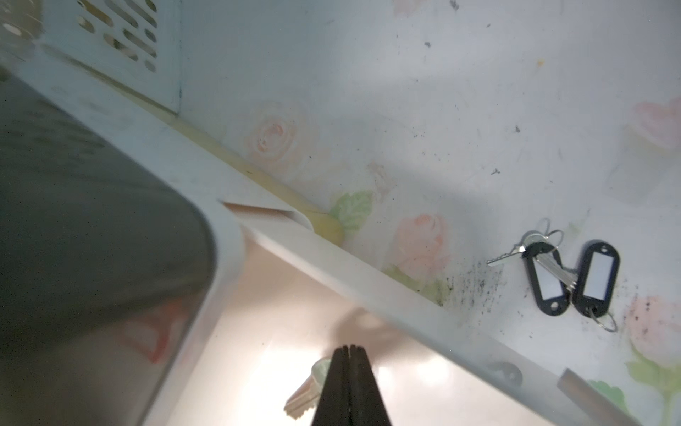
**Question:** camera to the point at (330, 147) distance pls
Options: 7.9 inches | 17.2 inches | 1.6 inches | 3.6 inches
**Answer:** 7.9 inches

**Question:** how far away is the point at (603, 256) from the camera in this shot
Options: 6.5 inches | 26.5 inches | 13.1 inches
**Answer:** 6.5 inches

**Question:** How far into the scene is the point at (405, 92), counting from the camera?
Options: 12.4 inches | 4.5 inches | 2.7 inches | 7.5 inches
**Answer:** 7.5 inches

